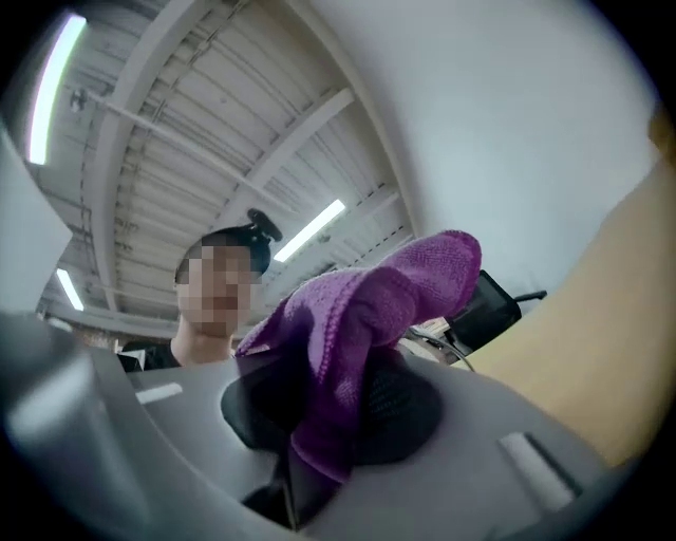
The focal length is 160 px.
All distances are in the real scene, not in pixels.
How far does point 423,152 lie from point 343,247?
254.3cm

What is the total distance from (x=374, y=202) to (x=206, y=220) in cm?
251.5

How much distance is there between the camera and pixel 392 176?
7.160 ft

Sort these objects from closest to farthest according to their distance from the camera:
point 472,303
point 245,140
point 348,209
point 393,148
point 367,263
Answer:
point 472,303
point 245,140
point 393,148
point 348,209
point 367,263

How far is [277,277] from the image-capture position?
3.50 meters

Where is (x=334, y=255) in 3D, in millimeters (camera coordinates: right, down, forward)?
(-94, -252, 3646)

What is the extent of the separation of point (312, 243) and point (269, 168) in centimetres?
180.1

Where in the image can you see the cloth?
(353, 338)

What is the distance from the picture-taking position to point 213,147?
113.0 cm

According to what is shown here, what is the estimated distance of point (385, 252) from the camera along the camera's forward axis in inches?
161.77

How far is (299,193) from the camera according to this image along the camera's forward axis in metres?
2.04

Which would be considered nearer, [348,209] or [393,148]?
[393,148]

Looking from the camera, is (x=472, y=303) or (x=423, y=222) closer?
(x=472, y=303)

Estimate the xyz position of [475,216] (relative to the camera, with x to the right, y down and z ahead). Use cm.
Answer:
(125.6, -45.8, 116.1)

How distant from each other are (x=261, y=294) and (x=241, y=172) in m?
2.96

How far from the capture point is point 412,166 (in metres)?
1.53

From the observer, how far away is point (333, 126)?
4.745 ft

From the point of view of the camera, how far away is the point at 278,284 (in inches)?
138.21
